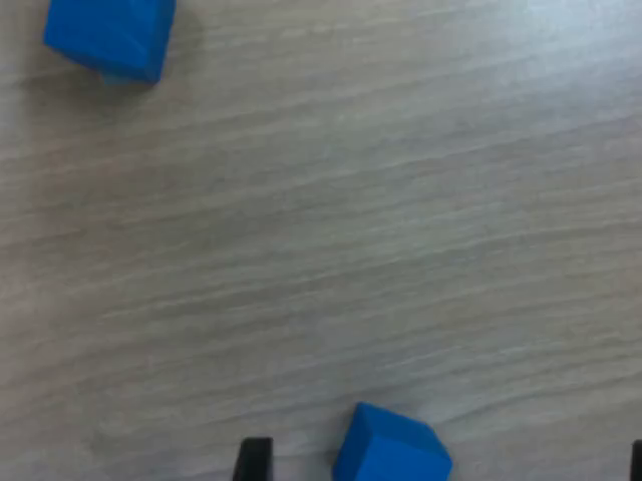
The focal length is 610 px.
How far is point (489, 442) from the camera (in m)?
0.204
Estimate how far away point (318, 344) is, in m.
0.194
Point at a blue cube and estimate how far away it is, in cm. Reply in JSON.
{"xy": [388, 446], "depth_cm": 17.5}
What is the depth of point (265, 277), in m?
0.189
